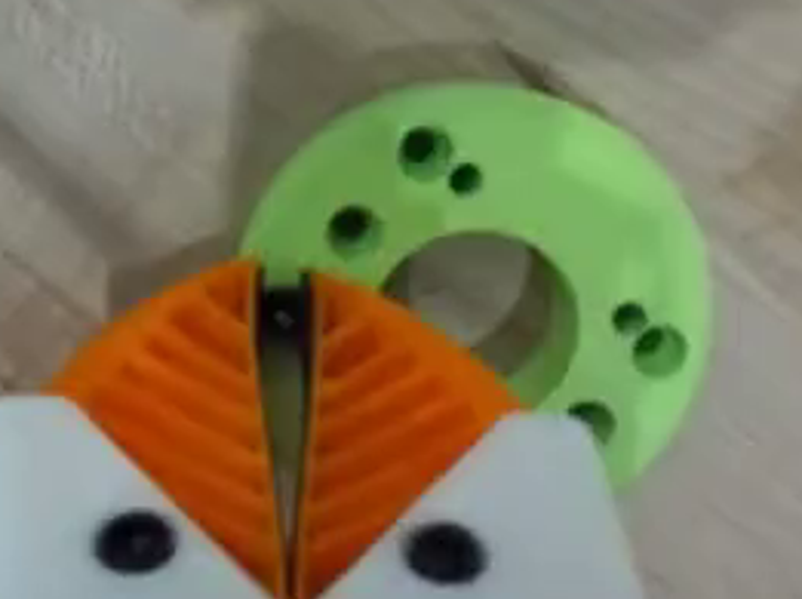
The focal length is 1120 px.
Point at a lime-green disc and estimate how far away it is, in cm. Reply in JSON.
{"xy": [450, 158], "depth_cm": 19.8}
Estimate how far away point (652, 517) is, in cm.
23.5
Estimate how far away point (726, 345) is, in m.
0.227
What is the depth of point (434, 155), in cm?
20.2
